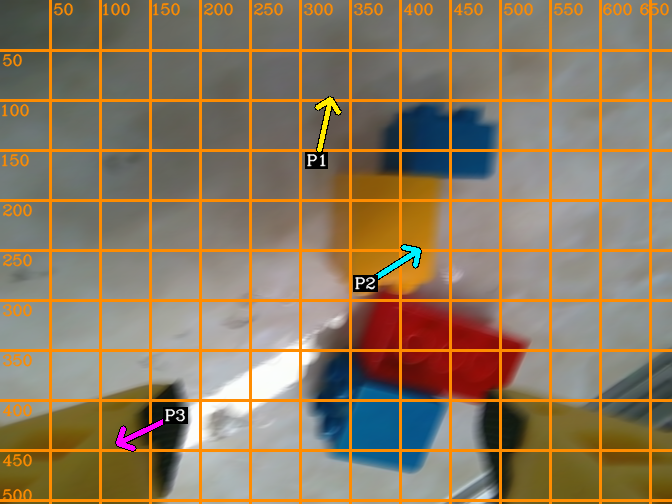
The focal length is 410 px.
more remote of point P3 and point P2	Point P2
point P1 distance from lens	0.161 meters
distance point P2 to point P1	0.068 meters
